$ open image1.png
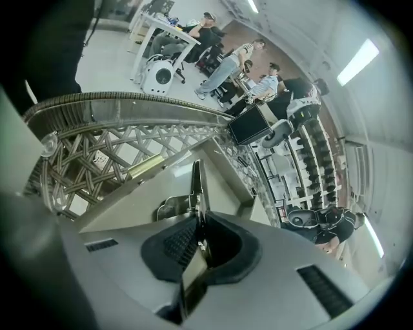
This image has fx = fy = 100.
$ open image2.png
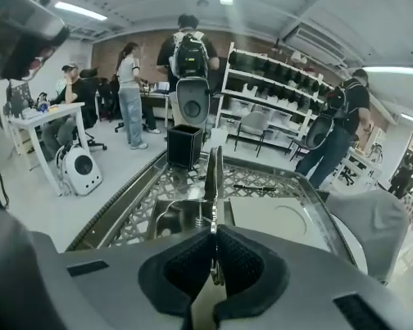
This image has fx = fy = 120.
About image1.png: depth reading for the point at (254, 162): 0.37 metres
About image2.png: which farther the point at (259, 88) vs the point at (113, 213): the point at (259, 88)
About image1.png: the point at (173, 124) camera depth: 0.18 metres
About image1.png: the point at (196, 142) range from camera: 0.21 metres
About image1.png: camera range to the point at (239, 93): 2.48 metres
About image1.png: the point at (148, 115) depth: 0.15 metres
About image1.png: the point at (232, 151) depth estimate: 0.29 metres
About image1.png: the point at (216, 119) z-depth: 0.30 metres
